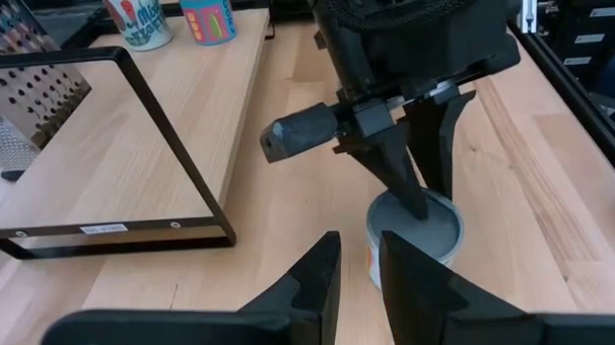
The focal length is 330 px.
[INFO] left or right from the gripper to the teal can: Left.
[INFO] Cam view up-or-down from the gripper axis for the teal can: Up.
